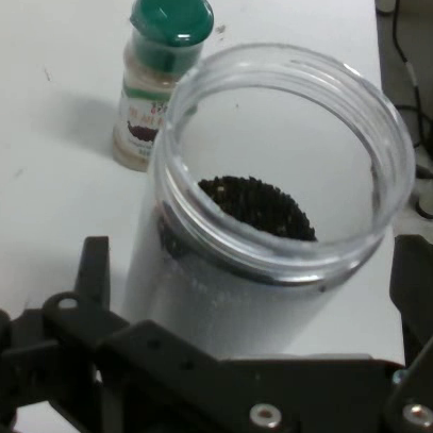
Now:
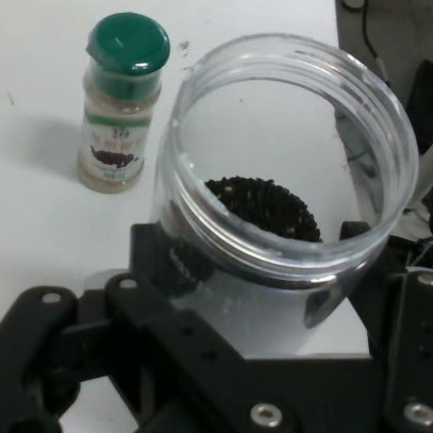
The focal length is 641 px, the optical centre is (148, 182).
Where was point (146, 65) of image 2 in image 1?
[188, 36]
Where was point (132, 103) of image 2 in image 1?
[172, 76]
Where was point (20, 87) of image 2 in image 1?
[56, 64]
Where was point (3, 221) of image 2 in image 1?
[36, 194]
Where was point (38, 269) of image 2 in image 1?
[70, 243]
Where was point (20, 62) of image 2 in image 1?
[57, 39]
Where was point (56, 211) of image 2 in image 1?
[89, 186]
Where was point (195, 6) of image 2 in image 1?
out of view
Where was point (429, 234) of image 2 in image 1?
out of view
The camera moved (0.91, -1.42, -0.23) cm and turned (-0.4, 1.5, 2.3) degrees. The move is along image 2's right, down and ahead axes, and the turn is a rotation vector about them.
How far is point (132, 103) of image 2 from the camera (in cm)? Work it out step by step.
Same point in image 1: (172, 76)
Lens distortion: small
Without the rotation = (172, 76) rotated by (0.4, -1.5, -2.3) degrees = (151, 71)
Parallax in y = 71 - 103 = -32 px
Pixels from centre = 71 - 182 = -111 px
Depth = (focal length * move down - pixels from centre * move ahead) / parallax = (641 * (-1.42) - (-111) * (-0.23)) / (-32) = (-910.22 - 25.53) / (-32) = -935.75 / (-32) = 29.2 cm
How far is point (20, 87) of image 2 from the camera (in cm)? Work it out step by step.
Same point in image 1: (56, 64)
Lens distortion: small
Without the rotation = (56, 64) rotated by (0.4, -1.5, -2.3) degrees = (34, 63)
Parallax in y = 63 - 87 = -24 px
Pixels from centre = 63 - 182 = -119 px
Depth = (focal length * move down - pixels from centre * move ahead) / parallax = (641 * (-1.42) - (-119) * (-0.23)) / (-24) = (-910.22 - 27.37) / (-24) = -937.59 / (-24) = 39.1 cm
